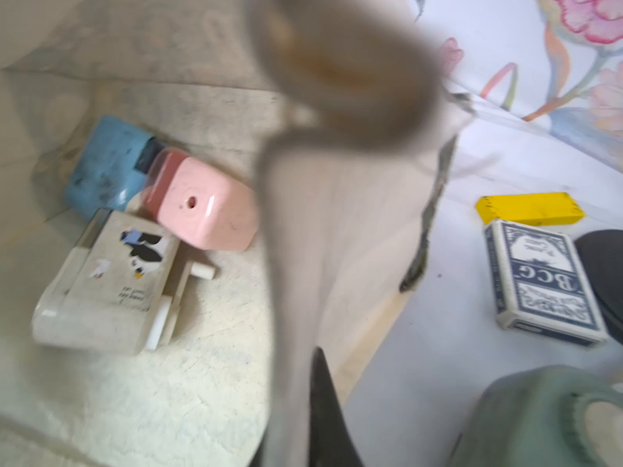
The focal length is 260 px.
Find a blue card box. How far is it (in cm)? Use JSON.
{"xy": [539, 282], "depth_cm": 20.9}
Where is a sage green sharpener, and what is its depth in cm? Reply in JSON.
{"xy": [539, 421], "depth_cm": 12.2}
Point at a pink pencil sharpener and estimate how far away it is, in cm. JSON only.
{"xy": [203, 210], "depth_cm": 17.7}
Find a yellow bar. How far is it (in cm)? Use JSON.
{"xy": [527, 208], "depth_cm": 25.3}
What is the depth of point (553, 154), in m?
0.318
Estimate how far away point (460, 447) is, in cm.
15.8
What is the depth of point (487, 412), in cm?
15.2
